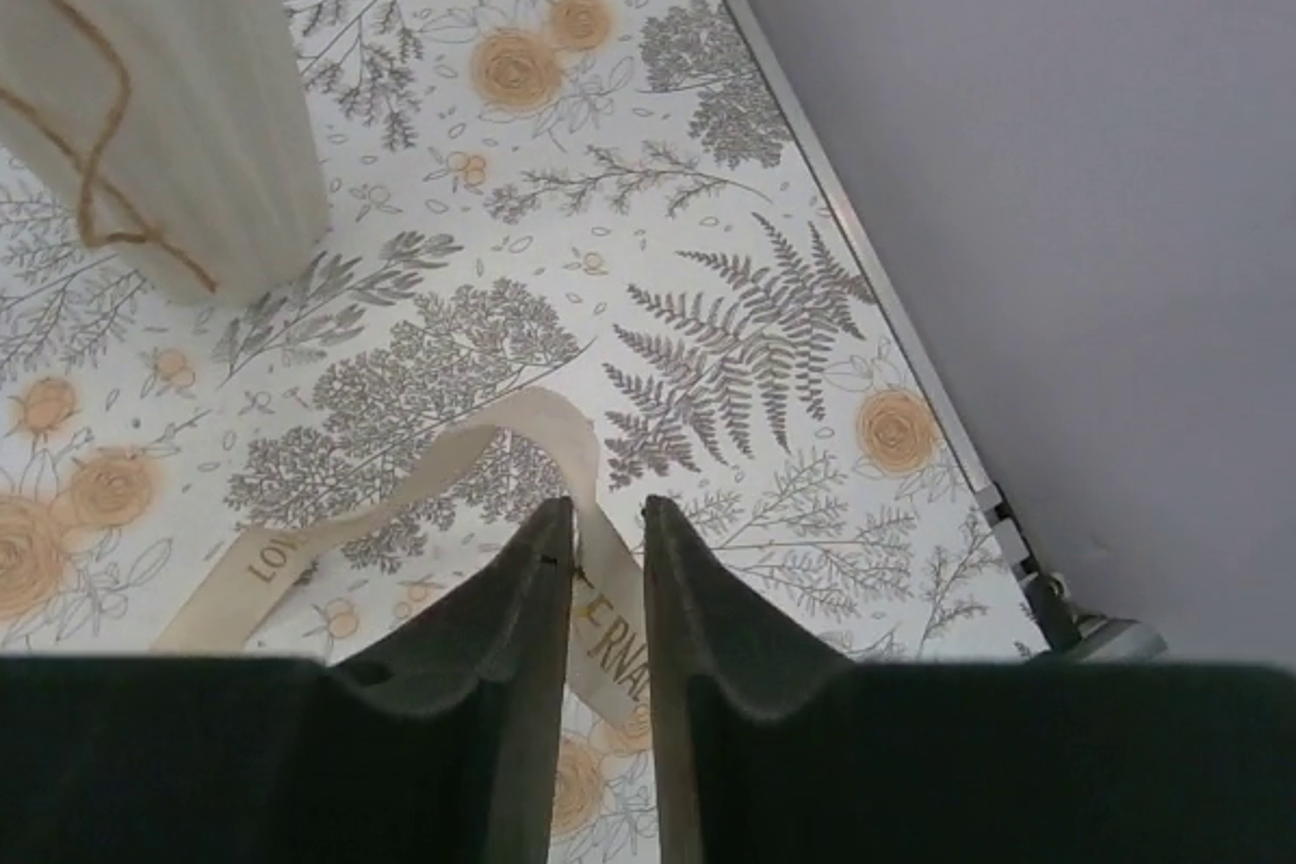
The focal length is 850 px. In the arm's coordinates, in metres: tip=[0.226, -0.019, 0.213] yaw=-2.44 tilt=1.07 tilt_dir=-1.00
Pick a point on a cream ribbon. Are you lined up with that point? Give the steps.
Cream ribbon: pixel (263, 561)
Spot straight below the gripper: (502, 543)
Error right in the image ≈ -0.091 m
Error up in the image ≈ -0.008 m
Image right, in the arm's axes = (cos(yaw), sin(yaw)) = (cos(-2.44), sin(-2.44)) = (-0.764, -0.645)
Image up, in the arm's axes = (-sin(yaw), cos(yaw)) = (0.645, -0.764)
Move = error right * image right + error up * image up = -0.091 * (-0.764, -0.645) + (-0.008) * (0.645, -0.764) = (0.064, 0.065) m
Target = tip + move = (0.226, -0.019) + (0.064, 0.065) = (0.290, 0.046) m
Distance to move = sqrt(0.064^2 + 0.065^2) = 0.091 m
Lined up (within 0.02 m)? 0.091 >= 0.02, so no
